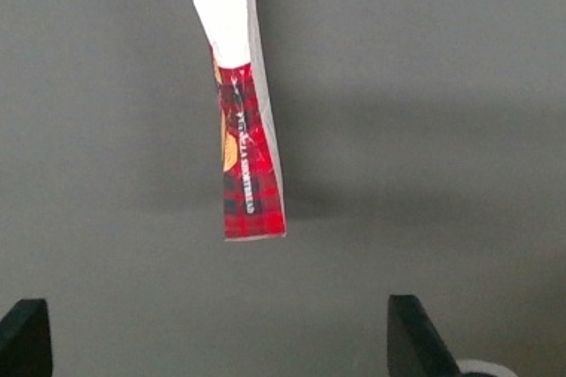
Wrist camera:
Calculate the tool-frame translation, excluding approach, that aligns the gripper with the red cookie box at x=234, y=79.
Move the gripper 0.1 cm left and 4.3 cm up.
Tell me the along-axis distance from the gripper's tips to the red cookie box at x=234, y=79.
20.7 cm or so.
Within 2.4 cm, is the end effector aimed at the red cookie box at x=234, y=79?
No.
